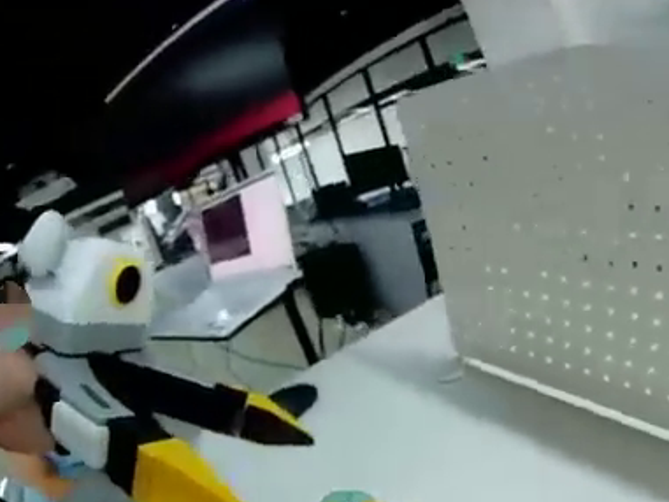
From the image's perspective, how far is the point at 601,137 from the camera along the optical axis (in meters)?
0.247

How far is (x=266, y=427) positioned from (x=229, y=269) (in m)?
0.785

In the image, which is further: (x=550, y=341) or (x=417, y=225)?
(x=417, y=225)

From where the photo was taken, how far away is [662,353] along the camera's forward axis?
0.236 meters

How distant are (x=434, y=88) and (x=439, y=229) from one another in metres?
0.179

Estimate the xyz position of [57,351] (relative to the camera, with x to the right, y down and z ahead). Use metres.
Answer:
(-0.147, 0.044, 0.151)

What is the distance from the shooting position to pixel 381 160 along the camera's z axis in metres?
3.158

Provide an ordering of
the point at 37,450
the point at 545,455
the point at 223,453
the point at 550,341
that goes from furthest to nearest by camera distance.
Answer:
1. the point at 223,453
2. the point at 550,341
3. the point at 545,455
4. the point at 37,450

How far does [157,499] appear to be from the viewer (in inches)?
3.65

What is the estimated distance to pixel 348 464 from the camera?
0.374m

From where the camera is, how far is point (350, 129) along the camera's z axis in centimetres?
527.4

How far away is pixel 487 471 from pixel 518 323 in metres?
0.178

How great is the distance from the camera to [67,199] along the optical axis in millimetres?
4674

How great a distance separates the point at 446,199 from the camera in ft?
1.432

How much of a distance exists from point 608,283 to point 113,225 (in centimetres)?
586.4

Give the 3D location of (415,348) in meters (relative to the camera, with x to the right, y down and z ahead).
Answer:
(0.135, 0.160, 0.596)

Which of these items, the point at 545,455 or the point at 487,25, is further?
the point at 487,25

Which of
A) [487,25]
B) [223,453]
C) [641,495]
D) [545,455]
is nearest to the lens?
[641,495]

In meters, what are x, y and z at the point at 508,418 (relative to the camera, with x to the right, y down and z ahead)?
(0.202, 0.185, 0.363)

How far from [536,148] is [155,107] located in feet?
2.645

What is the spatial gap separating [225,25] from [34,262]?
68.3 centimetres

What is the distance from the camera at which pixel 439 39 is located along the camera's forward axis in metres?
3.493
